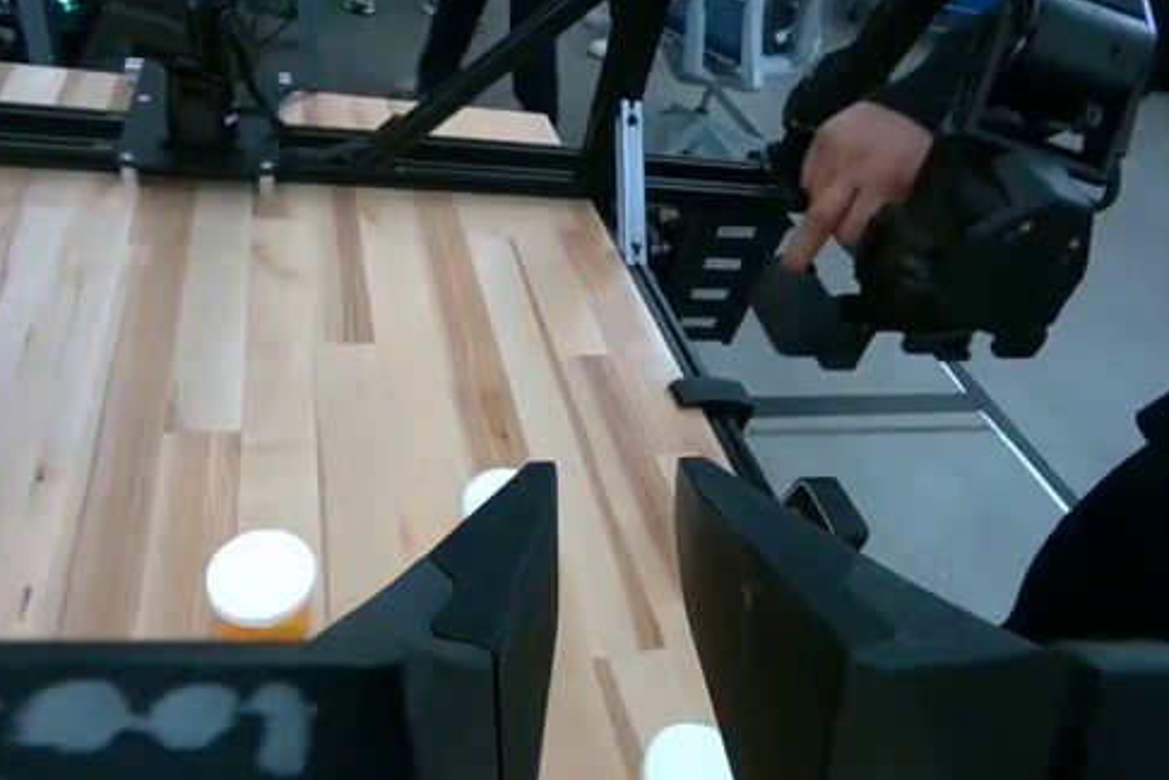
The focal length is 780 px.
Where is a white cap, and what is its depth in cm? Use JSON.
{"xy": [263, 569], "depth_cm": 33.7}
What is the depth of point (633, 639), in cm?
42.6
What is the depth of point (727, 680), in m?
0.086
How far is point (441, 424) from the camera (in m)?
0.515
